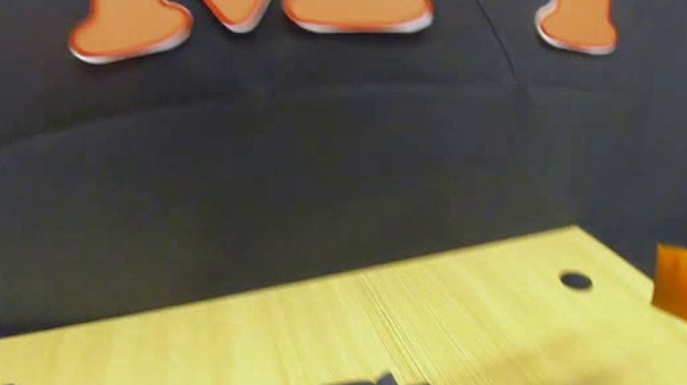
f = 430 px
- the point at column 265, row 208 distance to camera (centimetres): 52.9
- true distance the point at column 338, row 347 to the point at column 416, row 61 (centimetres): 40.7
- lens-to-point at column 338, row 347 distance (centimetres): 49.1
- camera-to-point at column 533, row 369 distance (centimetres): 42.5
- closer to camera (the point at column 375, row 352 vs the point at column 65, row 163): point at column 65, row 163
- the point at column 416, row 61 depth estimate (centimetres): 46.9
